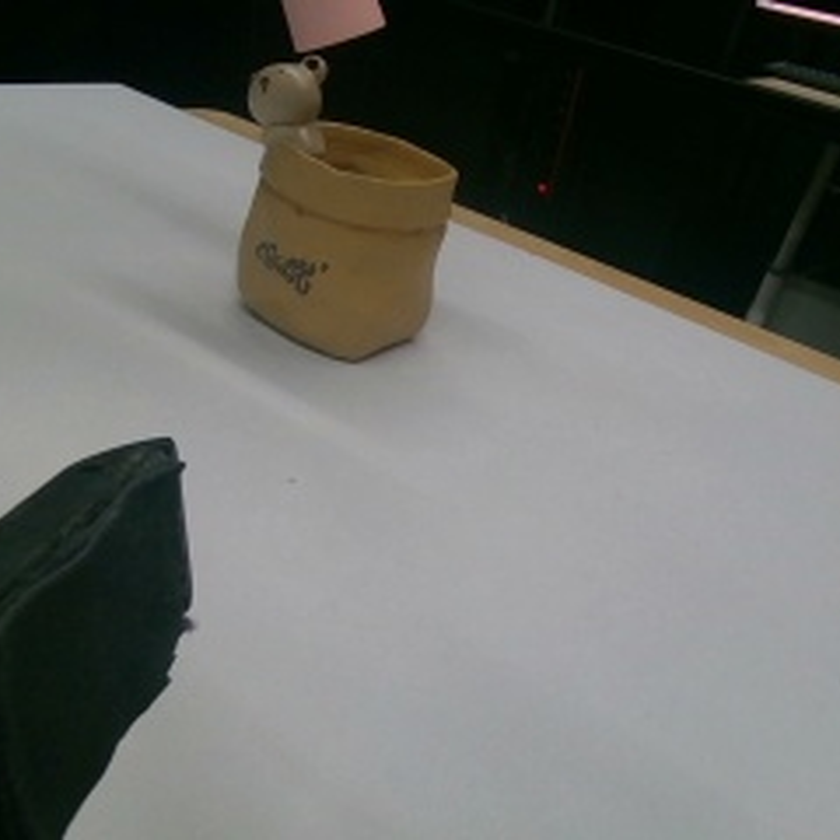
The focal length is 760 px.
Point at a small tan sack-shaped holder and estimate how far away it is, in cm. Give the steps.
Pixel: (351, 204)
Edges: (253, 208), (445, 223)
Span in pixels = √((445 − 253)² + (223 − 208)²) = 193 px
Real span ≈ 7.7 cm
Distance = focal length × real span / span in pixels = 760 × 7.7 / 193 = 30.3 cm
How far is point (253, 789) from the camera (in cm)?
15.6
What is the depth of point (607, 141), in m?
1.787
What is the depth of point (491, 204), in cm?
177.2
